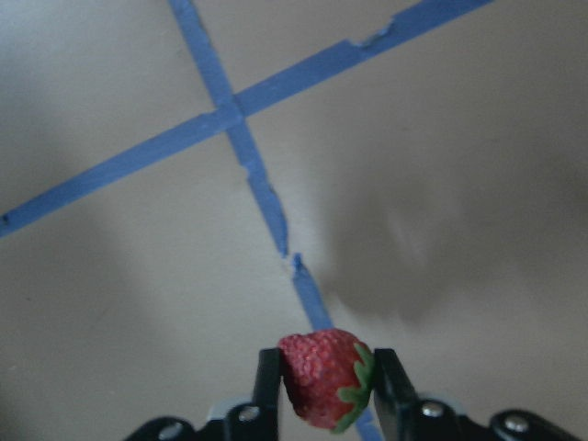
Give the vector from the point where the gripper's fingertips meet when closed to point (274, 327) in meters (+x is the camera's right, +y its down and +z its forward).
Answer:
(-0.022, -0.010, 0.032)

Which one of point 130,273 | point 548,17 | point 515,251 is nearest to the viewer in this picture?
point 548,17

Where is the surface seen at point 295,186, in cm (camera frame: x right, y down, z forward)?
(0.0, -1.4, 17.3)

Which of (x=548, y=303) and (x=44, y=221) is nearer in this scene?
(x=548, y=303)

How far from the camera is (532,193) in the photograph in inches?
5.95

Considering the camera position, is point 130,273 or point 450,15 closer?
point 450,15

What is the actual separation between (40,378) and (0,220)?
3.63 inches

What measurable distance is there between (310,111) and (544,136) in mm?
83

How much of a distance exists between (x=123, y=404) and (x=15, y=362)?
72mm

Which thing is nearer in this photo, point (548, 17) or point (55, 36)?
point (548, 17)

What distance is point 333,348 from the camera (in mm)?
138

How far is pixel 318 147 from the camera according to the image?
0.17 meters

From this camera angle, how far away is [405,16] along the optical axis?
147 mm

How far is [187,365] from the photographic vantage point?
0.21 meters

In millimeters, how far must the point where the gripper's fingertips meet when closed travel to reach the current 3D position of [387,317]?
36

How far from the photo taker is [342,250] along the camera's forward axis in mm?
175

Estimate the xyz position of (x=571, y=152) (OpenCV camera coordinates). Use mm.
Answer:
(94, -24, 145)

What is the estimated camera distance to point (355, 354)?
0.455ft

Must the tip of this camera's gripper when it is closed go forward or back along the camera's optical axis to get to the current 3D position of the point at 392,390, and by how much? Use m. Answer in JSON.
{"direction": "back", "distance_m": 0.034}

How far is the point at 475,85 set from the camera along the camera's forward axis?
5.80 inches

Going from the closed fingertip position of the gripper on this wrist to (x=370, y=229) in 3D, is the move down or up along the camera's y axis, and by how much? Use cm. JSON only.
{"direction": "up", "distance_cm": 5.5}

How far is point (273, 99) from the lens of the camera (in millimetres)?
166

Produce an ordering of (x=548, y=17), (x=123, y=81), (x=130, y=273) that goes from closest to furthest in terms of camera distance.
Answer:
1. (x=548, y=17)
2. (x=123, y=81)
3. (x=130, y=273)

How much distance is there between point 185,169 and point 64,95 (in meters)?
0.07

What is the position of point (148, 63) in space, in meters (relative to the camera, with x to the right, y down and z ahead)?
(-0.061, -0.065, 0.176)

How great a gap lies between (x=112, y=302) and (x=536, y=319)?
0.623ft

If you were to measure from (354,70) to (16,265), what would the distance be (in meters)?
0.20
